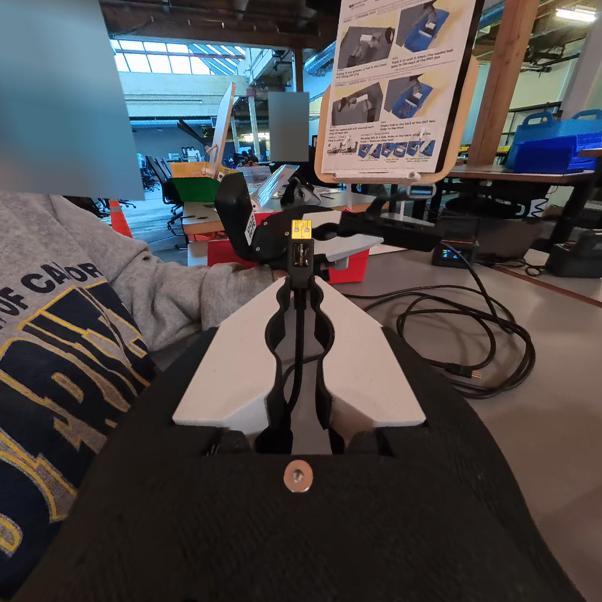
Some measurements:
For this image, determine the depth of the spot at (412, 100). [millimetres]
It's roughly 543 mm from the lens.

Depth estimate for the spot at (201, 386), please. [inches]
Close to 2.9 in.

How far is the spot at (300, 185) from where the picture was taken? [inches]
Roughly 39.5 in from the viewpoint.

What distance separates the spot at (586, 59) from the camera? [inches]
I'd estimate 99.4 in.

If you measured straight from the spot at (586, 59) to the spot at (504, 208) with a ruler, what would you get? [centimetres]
It comes to 198.3 cm.

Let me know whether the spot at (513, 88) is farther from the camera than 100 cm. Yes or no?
Yes.

